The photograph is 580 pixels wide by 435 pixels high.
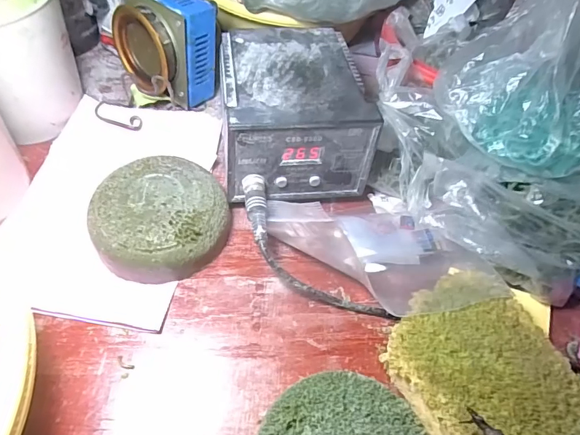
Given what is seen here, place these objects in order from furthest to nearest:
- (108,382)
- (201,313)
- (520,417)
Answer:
(201,313)
(108,382)
(520,417)

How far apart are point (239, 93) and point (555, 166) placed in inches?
9.67

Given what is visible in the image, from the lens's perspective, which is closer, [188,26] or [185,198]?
[185,198]

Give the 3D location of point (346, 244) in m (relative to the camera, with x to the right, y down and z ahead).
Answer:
(0.044, 0.022, 0.334)

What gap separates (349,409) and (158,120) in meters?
0.310

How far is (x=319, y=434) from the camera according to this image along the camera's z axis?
24.7 centimetres

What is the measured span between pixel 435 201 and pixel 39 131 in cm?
34.7

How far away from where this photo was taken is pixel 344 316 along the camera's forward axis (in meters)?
0.318

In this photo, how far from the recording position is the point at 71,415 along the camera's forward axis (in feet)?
0.851

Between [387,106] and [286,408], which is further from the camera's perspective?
[387,106]

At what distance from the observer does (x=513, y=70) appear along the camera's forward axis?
1.048 feet

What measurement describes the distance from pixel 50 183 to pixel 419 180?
0.308 meters

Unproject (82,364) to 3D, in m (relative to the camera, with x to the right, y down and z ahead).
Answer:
(-0.140, 0.099, 0.277)

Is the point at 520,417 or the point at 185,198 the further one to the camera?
the point at 185,198

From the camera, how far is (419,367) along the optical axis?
0.851ft

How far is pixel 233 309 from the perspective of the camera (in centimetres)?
31.1

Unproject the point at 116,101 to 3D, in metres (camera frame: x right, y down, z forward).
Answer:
(-0.172, -0.115, 0.408)

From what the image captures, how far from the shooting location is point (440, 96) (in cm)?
34.1

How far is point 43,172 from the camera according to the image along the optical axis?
35.3cm

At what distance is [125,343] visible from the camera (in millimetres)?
289

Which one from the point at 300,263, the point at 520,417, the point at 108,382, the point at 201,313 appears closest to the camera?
the point at 520,417

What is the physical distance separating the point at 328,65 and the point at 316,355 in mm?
229

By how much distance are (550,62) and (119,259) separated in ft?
1.124
